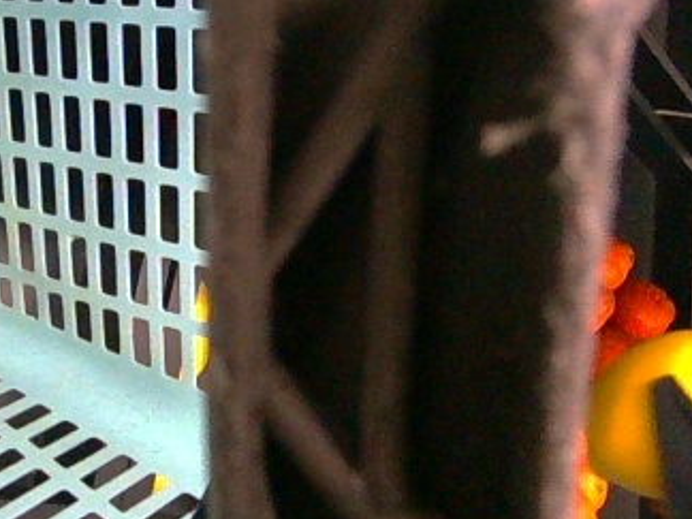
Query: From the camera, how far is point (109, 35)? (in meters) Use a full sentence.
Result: The distance from the camera to point (109, 35) is 0.263 meters.
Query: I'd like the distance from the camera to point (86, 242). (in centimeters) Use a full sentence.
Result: The z-distance from the camera to point (86, 242) is 33.5 centimeters.
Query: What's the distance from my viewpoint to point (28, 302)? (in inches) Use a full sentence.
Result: In this image, the depth of point (28, 302) is roughly 14.3 inches.
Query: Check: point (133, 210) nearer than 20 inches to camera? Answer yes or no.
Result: yes
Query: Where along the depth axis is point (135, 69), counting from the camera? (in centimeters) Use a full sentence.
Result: Measured from the camera, point (135, 69) is 29.0 centimeters away.
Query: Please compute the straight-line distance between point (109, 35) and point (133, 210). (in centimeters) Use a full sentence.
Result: The real-world distance between point (109, 35) and point (133, 210) is approximately 6.5 centimeters.
